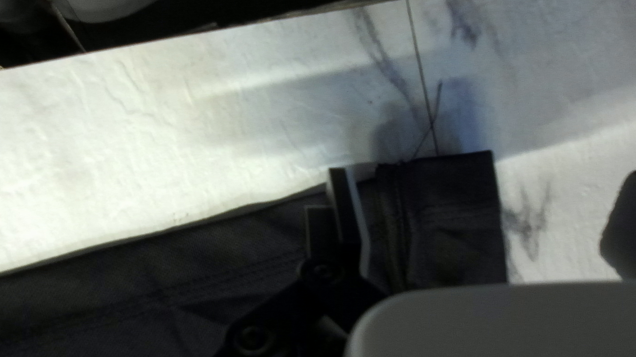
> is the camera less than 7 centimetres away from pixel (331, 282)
No.
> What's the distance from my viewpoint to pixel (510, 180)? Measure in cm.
Maybe 20.5 centimetres.
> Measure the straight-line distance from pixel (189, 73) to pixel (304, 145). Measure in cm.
Around 4.8 centimetres, point to point.
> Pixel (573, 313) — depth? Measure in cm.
7.5 centimetres, roughly.
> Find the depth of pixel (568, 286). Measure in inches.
The depth is 3.2 inches.
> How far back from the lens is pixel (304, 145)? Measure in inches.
6.9 inches or so.
